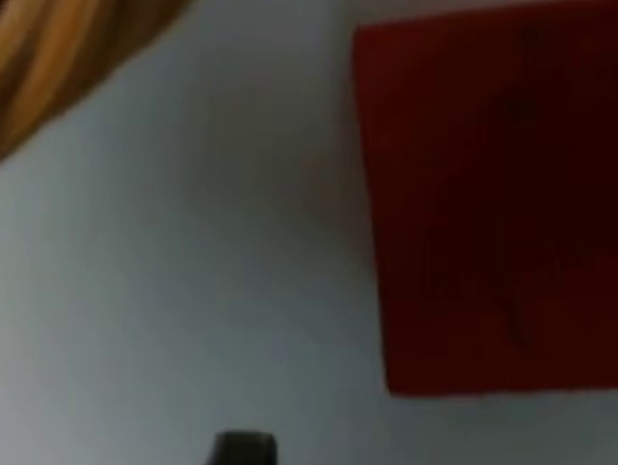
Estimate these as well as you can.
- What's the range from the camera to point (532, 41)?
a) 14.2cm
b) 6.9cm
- a
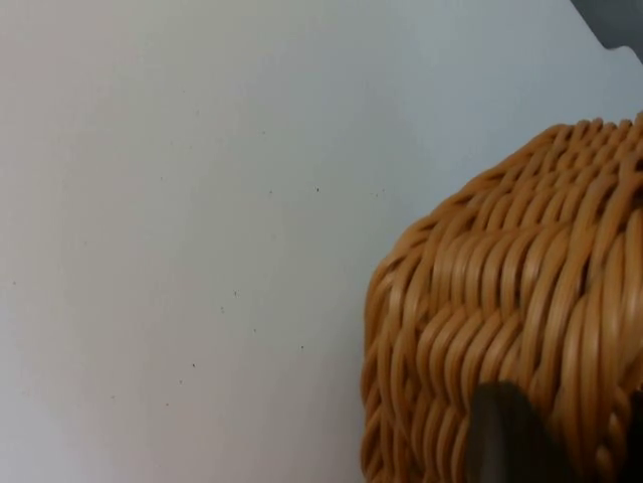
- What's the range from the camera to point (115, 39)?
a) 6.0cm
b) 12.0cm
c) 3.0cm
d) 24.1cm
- d
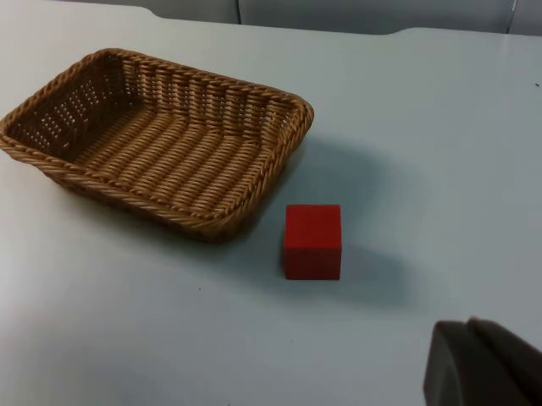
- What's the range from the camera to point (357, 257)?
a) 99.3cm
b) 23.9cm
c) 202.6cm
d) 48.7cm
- d
